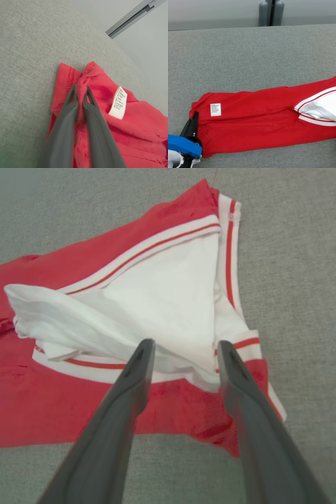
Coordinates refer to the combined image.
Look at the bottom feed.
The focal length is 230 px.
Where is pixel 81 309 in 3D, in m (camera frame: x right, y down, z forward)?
(-0.050, -0.016, 0.138)

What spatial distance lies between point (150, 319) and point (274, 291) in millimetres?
81

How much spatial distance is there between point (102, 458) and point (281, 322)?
0.12 metres

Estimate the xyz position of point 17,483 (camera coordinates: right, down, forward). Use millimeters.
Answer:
(-114, 112, 178)

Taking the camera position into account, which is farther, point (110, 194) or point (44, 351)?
point (110, 194)

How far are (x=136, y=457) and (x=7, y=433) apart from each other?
0.11 metres

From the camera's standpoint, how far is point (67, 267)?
188 mm

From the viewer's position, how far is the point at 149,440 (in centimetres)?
14.8

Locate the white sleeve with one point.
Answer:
(170, 289)

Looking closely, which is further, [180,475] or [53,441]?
[53,441]

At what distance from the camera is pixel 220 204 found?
0.518 ft

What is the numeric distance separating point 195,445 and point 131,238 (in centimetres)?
15.1

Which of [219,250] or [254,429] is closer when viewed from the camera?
[254,429]

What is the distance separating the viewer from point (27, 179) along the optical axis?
0.29 meters

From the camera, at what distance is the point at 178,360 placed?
129 mm

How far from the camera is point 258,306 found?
5.54 inches

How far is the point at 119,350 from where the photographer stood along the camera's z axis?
0.14m

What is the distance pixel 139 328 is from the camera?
14.5cm
